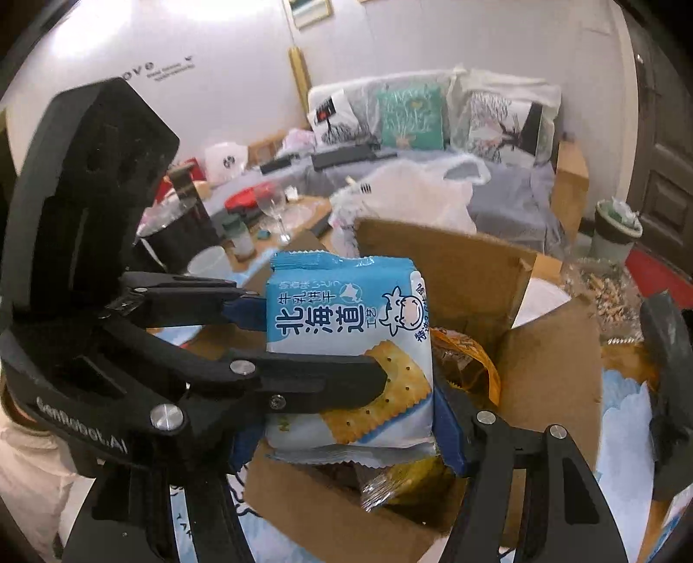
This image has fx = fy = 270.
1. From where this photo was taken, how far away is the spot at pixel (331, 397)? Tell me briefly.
Approximately 84 mm.
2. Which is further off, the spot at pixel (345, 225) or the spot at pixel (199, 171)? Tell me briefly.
The spot at pixel (199, 171) is further.
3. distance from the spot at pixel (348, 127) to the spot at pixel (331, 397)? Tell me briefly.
It comes to 1901 mm.
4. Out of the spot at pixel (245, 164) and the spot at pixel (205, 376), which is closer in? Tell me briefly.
I'd say the spot at pixel (205, 376).
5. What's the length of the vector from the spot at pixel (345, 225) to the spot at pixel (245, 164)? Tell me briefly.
~1573 mm
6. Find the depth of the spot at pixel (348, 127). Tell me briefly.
Maybe 1573 mm.
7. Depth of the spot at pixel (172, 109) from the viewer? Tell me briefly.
The spot at pixel (172, 109) sits about 1137 mm away.
